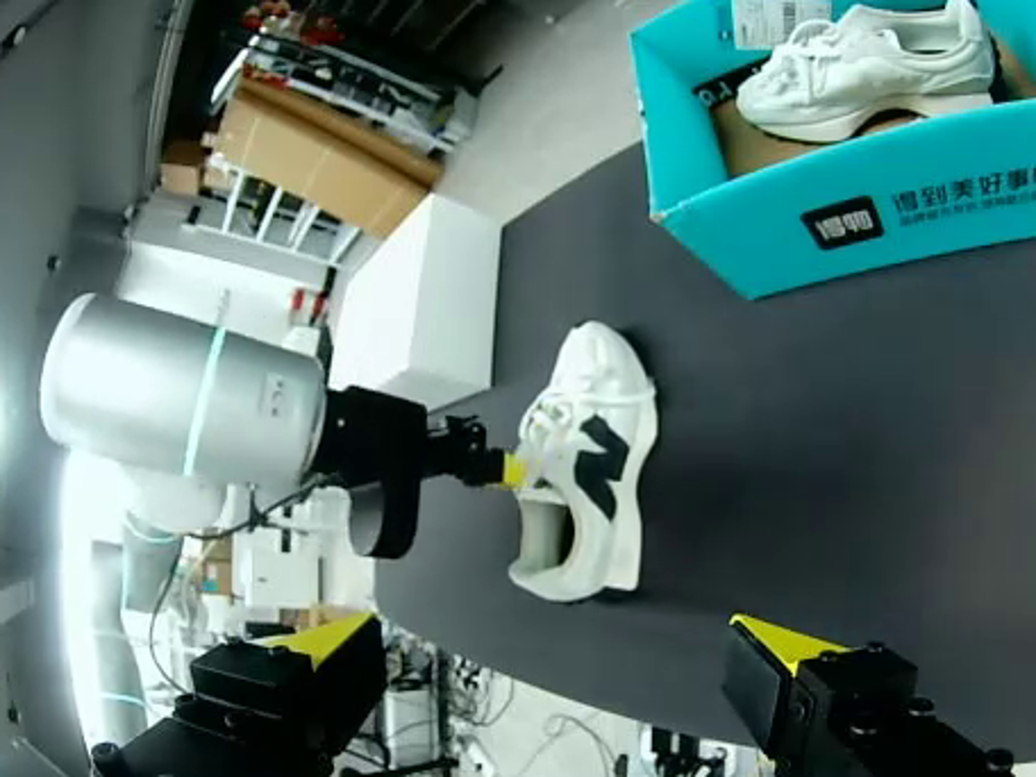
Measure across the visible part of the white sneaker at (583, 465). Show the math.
Actual size ≈ 27.4 cm
Opposite edges: (566, 600), (601, 325)
Apparent size = √((601 - 566)² + (600 - 325)²) = 277 px
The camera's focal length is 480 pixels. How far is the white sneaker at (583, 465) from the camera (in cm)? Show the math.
Distance from the camera = focal length · actual size / apparent size = 480 · 27.4 / 277 = 47.5 cm
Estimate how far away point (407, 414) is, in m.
0.330
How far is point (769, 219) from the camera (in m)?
0.292
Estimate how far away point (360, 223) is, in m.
3.310
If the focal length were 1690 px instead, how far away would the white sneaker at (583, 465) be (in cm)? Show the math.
Distance from the camera = focal length · actual size / apparent size = 1690 · 27.4 / 277 = 167.2 cm
